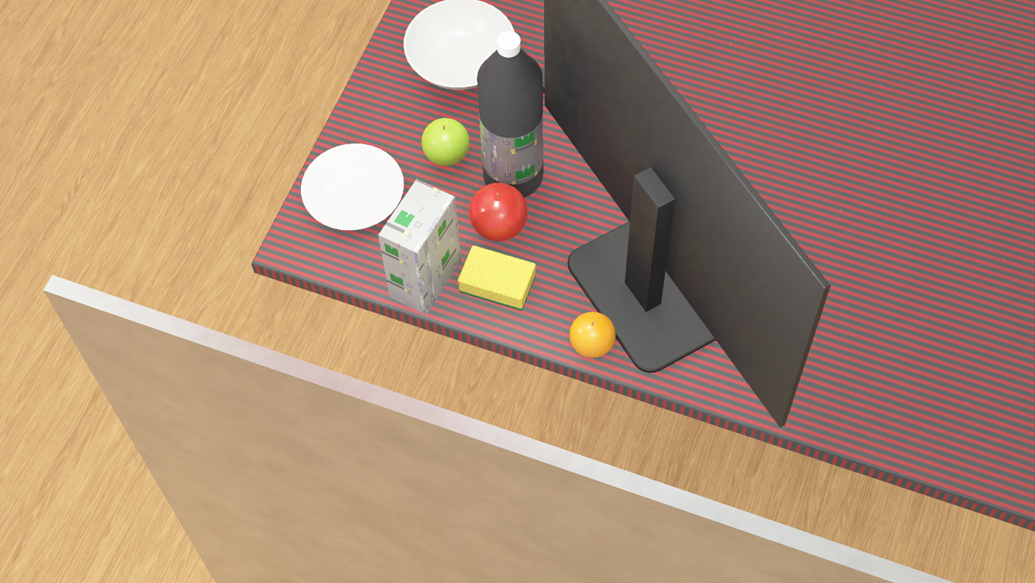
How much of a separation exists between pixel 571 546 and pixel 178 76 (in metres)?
2.064

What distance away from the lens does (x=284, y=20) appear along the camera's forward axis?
11.574ft

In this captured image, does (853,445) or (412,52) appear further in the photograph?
(412,52)

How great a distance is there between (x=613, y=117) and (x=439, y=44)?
1.635ft

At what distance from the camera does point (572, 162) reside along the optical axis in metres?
2.260

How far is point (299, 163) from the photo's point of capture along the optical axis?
3.335 metres

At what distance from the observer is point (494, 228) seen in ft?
7.027

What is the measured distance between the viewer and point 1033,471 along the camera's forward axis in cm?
201.1

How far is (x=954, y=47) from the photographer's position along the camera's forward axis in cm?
235.0

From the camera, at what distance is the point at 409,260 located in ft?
6.626

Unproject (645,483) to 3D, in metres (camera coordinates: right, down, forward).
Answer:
(0.128, 0.191, 1.531)

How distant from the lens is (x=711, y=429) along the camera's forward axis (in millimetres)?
3012

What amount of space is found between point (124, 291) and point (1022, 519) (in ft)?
6.294

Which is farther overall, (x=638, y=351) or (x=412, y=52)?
(x=412, y=52)

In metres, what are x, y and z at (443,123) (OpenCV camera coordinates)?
(-0.107, -0.243, 2.221)

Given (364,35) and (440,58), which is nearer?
(440,58)

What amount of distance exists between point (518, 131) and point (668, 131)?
0.322 m
